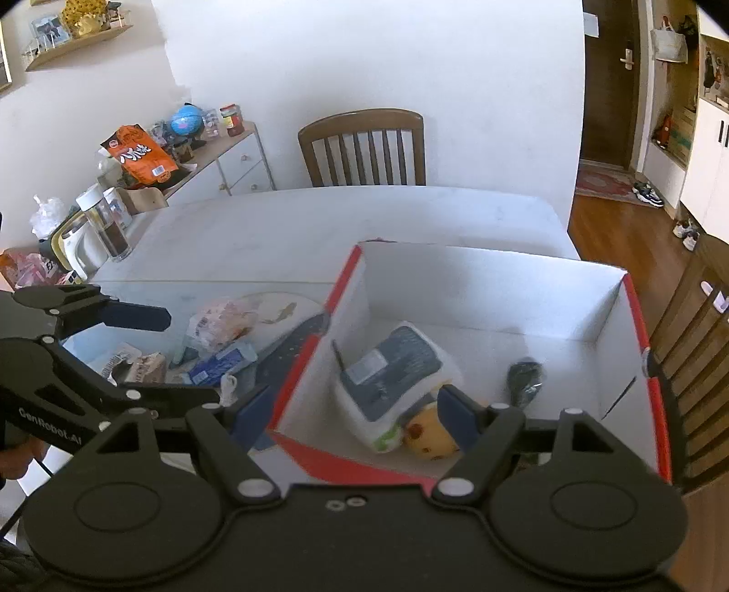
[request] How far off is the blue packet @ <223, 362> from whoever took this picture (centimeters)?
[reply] 38.4 centimetres
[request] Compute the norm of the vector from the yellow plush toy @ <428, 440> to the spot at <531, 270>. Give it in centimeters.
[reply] 18.4 centimetres
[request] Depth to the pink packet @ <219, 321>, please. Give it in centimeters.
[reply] 39.8 centimetres
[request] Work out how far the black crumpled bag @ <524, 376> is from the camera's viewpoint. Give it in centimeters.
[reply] 28.1 centimetres
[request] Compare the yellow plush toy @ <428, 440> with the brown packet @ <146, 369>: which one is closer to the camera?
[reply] the yellow plush toy
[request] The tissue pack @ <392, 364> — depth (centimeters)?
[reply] 28.6 centimetres
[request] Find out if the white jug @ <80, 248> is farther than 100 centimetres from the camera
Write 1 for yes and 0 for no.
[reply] 0
